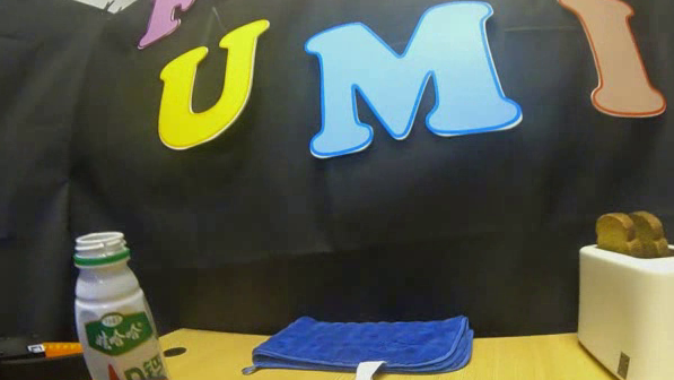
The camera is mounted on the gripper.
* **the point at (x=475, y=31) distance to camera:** 58.1 centimeters.
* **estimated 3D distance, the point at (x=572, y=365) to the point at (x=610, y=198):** 31.7 centimeters.
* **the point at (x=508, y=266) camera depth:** 52.4 centimeters.
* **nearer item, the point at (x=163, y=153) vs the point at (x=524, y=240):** The point at (x=524, y=240).
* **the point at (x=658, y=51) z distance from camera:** 44.3 centimeters.
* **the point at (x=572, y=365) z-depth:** 34.3 centimeters.
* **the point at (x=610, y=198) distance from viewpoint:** 47.0 centimeters.
